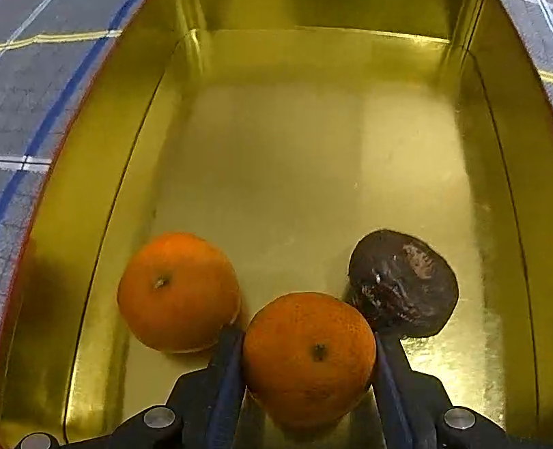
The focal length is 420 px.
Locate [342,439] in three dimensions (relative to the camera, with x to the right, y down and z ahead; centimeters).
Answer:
(2.1, 7.2, 12.6)

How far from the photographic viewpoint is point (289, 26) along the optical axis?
8.88 inches

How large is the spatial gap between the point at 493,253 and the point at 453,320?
0.115 ft

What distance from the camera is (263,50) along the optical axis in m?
0.220

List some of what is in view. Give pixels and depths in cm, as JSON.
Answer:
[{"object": "round orange mandarin", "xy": [309, 358], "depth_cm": 10.4}, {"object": "gold-lined toffee tin", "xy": [536, 121], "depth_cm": 14.0}]

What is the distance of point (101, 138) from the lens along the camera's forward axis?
15.8 cm

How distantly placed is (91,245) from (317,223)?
0.302 ft

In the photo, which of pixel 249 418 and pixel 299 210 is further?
pixel 299 210

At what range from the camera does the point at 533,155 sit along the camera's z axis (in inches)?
5.69

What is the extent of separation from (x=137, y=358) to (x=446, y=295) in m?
0.111

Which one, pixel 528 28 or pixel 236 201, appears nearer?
pixel 236 201

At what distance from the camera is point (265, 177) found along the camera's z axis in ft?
0.587

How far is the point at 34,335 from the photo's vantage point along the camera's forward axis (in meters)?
0.117

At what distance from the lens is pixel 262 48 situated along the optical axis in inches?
8.68

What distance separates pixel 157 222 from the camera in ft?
0.562

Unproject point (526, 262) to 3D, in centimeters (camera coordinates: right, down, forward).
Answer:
(10.1, 1.5, 14.9)

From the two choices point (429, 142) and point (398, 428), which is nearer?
point (398, 428)

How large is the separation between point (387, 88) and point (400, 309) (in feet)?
0.419
